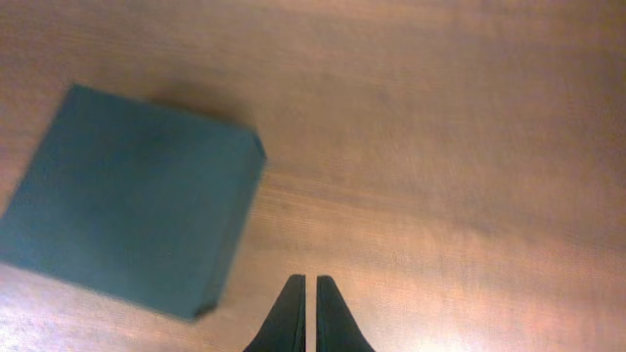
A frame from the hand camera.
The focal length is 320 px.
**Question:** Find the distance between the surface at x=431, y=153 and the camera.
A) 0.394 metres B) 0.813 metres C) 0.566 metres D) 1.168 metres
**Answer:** A)

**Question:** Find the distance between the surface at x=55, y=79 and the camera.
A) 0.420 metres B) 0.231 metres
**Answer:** A)

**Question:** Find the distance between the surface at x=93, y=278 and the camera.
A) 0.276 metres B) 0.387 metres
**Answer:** A)

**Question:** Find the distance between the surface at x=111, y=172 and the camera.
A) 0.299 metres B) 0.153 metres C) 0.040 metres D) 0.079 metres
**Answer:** A)

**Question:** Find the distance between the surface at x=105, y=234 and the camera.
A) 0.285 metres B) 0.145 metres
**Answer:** A)

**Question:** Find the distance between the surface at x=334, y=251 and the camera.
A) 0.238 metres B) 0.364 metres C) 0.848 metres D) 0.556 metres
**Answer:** B)

